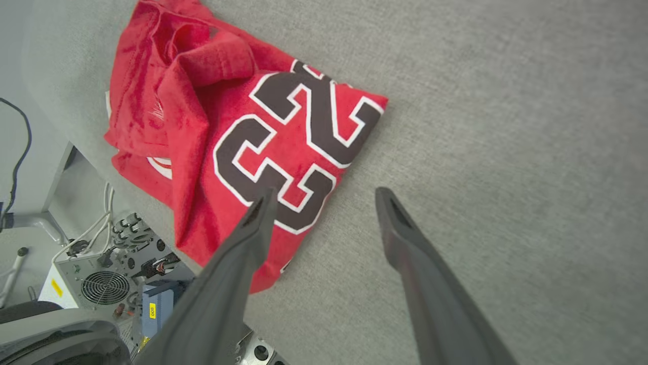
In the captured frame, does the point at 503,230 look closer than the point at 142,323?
Yes

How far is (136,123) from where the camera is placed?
19.5 centimetres

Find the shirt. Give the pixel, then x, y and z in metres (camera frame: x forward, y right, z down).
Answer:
(202,101), at (0.163, -0.080, -0.052)

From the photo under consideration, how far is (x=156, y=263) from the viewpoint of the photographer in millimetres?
536

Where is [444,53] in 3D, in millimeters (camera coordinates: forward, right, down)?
(145, 72, -75)

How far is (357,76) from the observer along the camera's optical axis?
161mm

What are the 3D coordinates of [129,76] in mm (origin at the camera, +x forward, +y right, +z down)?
(194, -155, -83)

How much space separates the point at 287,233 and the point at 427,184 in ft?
0.29

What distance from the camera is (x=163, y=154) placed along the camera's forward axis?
193 mm

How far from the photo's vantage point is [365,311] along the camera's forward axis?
0.535ft

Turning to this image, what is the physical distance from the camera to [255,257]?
0.08 meters

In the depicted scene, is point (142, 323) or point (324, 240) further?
point (142, 323)

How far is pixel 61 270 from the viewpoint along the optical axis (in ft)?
2.16

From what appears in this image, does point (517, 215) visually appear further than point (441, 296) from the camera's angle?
Yes

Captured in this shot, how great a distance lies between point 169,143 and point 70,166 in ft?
3.98

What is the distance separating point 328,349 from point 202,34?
244mm

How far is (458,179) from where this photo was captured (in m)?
0.14

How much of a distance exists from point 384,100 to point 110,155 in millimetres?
293
